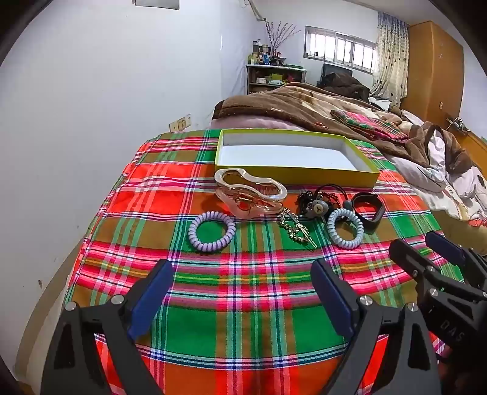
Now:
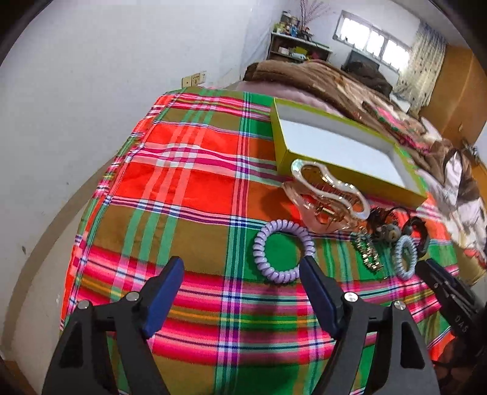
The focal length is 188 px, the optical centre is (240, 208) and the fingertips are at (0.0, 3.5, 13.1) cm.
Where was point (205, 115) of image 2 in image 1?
[172, 154]
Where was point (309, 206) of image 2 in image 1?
[231, 199]
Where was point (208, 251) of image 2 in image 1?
[161, 236]
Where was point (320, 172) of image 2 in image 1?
[239, 174]
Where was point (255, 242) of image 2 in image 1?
[189, 226]
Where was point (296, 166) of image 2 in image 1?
[218, 174]
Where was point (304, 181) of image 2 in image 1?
[222, 182]
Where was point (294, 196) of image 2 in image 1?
[221, 195]
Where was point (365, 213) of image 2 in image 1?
[281, 195]
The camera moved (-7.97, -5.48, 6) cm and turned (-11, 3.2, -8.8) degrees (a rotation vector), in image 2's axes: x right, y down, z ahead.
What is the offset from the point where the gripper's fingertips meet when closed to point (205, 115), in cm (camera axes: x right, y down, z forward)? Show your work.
Match in image 1: (172, 154)
Lens distortion: too large to triangulate
Depth ~ 24.8 cm
Right of the camera ~ -5.2 cm
Down from the camera ~ -13.9 cm
Offset = (right, down, depth) - fingertips = (-5.2, -13.9, 24.8) - (0.0, 3.5, 13.1) = (-5.2, -17.4, 11.7) cm
Between the fingers? no
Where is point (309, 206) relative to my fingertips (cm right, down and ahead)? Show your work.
Match in image 1: (231, 199)
Lens distortion: small
Corrected for the turn = (231, 199) rotated by (11, -3.2, 8.8) degrees = (224, 160)
Parallax in x = 224 - 309 = -85 px
Pixels from centre = 224 - 240 = -16 px
Depth = (focal length * move right - pixels from centre * move ahead) / parallax = (188 * (-7.97) - (-16) * 6) / (-85) = (-1498.36 - (-96)) / (-85) = -1402.36 / (-85) = 16.5 cm
Right of the camera ~ 6.4 cm
Down from the camera ~ -0.3 cm
Offset = (right, down, depth) - fingertips = (6.4, -0.3, 16.5) - (0.0, 3.5, 13.1) = (6.4, -3.8, 3.4) cm
Between the fingers? no
